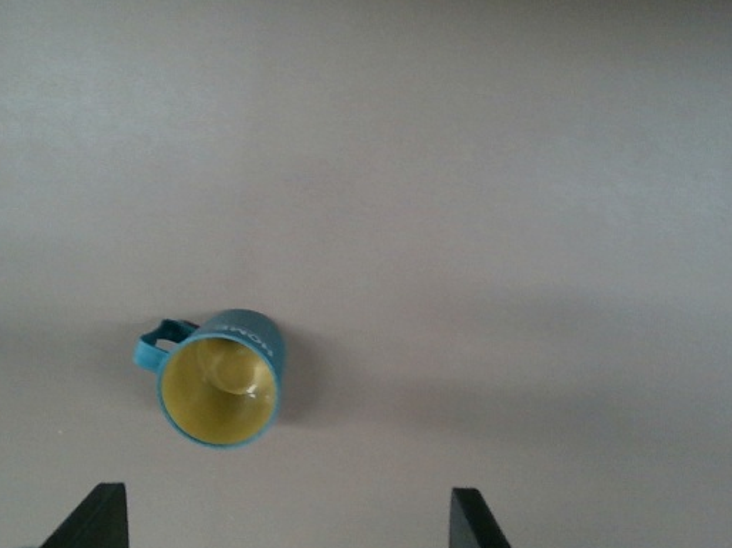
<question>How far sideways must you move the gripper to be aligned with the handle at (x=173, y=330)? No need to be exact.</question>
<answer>I need to move sideways to line up with the handle at (x=173, y=330), and the move is 11 cm to the left.</answer>
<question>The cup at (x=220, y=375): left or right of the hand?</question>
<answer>Horizontally, the cup at (x=220, y=375) is offset from the gripper to the left.</answer>
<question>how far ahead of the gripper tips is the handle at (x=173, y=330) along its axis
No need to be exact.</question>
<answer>The along-axis distance from the fingertips to the handle at (x=173, y=330) works out to 28 cm.</answer>
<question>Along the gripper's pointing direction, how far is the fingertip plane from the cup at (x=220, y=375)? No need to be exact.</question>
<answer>Measured along the approach axis, the fingertips are short of the cup at (x=220, y=375) by 30 cm.</answer>
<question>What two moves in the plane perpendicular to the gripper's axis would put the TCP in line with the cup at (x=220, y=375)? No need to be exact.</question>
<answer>To line the gripper up with the cup at (x=220, y=375) in its own frame, it should move 8 cm to the left and 4 cm down.</answer>
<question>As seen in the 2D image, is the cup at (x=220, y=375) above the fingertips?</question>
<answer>Yes.</answer>
